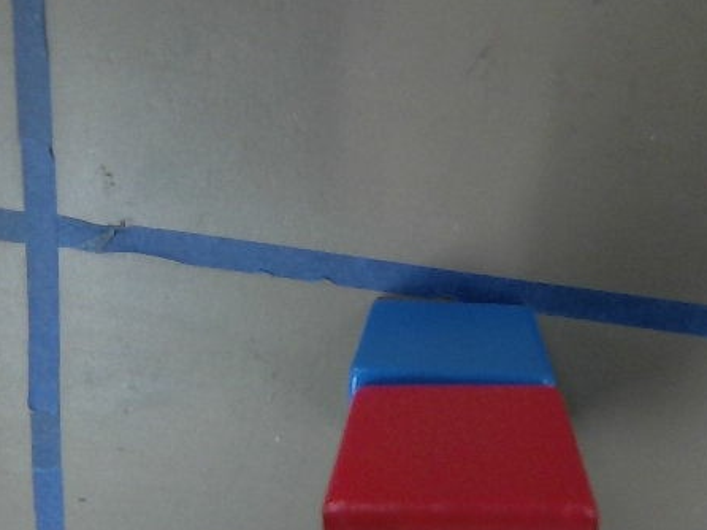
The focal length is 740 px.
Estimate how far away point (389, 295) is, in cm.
22.0
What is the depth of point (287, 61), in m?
0.200
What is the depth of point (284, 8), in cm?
19.6
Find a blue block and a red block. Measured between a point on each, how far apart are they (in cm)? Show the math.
Blue block: at (416, 341), depth ≈ 19.0 cm
Red block: at (460, 511), depth ≈ 13.1 cm
Gap in the image plane ≈ 2.7 cm
Depth gap = 19.0 - 13.1 = 5.9 cm
Distance = √(gap in the image plane² + depth gap²) = √(2.7² + 5.9²) = 6.5 cm
